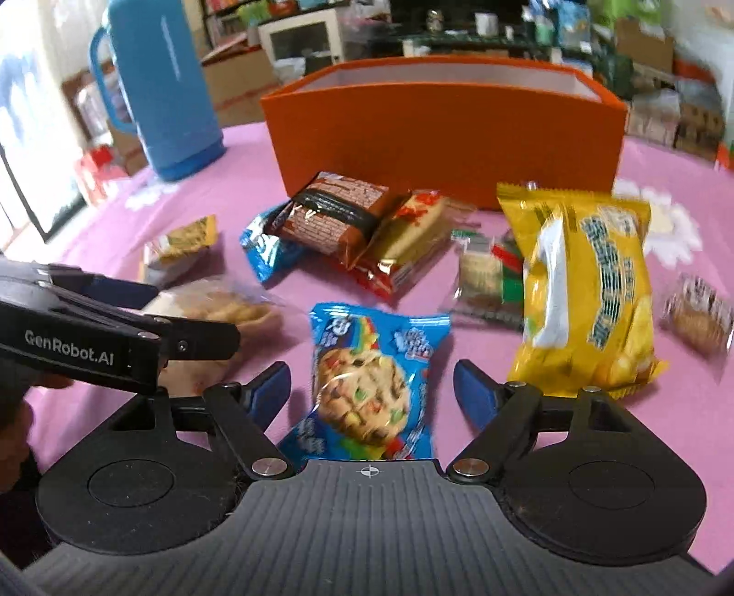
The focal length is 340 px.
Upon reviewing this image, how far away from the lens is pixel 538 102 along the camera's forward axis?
0.187 meters

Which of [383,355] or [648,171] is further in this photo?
[648,171]

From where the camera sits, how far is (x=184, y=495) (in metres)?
0.046

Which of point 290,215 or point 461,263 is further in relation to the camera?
point 290,215

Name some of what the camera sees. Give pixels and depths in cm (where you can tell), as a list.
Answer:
- yellow pack [586,284]: 13.6 cm
- small wrapped cake [699,316]
- blue cookie pack [371,375]: 14.5 cm

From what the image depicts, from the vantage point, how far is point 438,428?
0.149 meters

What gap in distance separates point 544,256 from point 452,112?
0.423 feet

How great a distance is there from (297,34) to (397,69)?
5.321ft

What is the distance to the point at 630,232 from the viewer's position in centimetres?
13.4

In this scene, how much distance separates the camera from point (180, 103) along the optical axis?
0.367m

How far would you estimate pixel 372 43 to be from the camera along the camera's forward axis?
141.7 cm

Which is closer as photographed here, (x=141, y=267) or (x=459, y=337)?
(x=459, y=337)

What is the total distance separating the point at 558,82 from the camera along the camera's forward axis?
28.7cm

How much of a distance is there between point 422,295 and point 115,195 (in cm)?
57.7

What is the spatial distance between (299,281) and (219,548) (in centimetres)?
20.1

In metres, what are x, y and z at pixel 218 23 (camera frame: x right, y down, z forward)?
(-1.075, -1.836, 1.619)

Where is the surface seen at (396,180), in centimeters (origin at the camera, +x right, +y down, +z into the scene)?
(1.7, -9.0, 27.0)

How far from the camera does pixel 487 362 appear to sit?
6.67 inches
